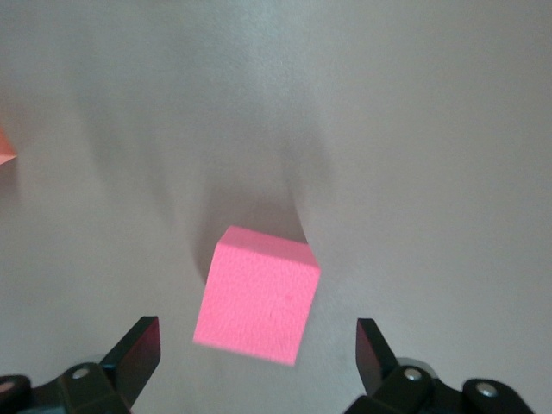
Query: Camera distance of point (486,367)?
Options: 0.571 m | 0.118 m | 1.255 m | 0.260 m
Result: 0.260 m
Query: Based on this photo, what's the distance between point (86,59) and point (201,96)?
Options: 0.031 m | 0.082 m | 0.050 m | 0.134 m
Result: 0.082 m
Query: What depth would a depth sensor at the camera report for point (201,96)?
Options: 0.231 m | 0.151 m | 0.354 m | 0.541 m
Result: 0.231 m
Query: I want to know how far point (356,266) is from the camera.
Options: 0.097 m | 0.248 m | 0.155 m
Result: 0.248 m
Query: Depth estimate for point (86,59), please.
Options: 0.227 m | 0.477 m
Result: 0.227 m
Query: In this picture, how far from the camera is point (459,75)?
Options: 0.153 m | 0.232 m | 0.352 m
Result: 0.232 m
Query: Camera distance of point (40,48)?
Options: 0.226 m | 0.103 m
Result: 0.226 m
Query: Not the pixel distance, the real one: how far is point (237,134) from point (356,266)?
Options: 0.130 m | 0.281 m | 0.060 m
Result: 0.130 m
